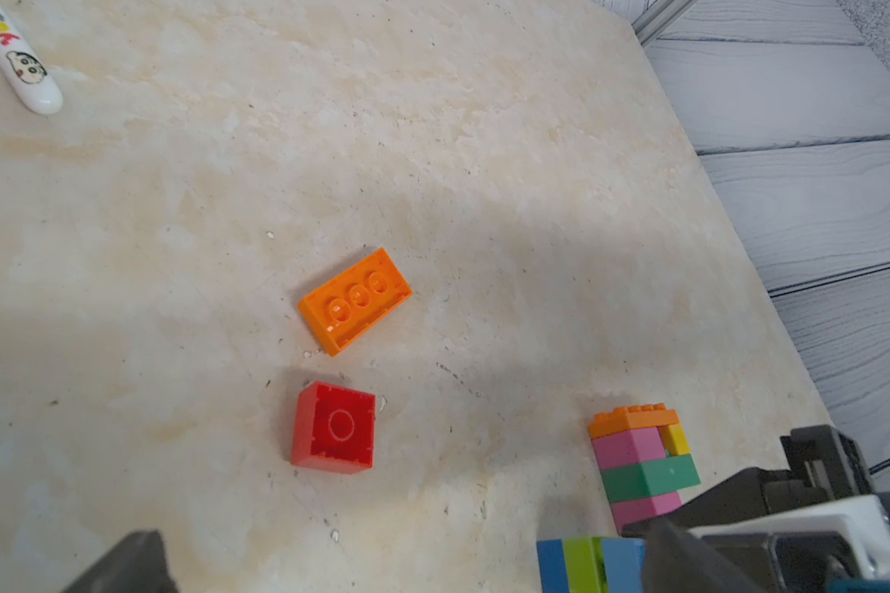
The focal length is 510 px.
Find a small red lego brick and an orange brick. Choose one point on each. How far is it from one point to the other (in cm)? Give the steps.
Small red lego brick: pixel (333, 444), depth ≈ 22.3 cm
Orange brick: pixel (343, 308), depth ≈ 26.7 cm
Gap across the image ≈ 5.1 cm
Depth gap = 26.7 − 22.3 = 4.4 cm
Distance = √(gap across the image² + depth gap²) = √(5.1² + 4.4²) = 6.7 cm
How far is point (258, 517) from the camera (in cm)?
21.2
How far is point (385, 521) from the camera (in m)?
0.242
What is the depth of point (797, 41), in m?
0.676
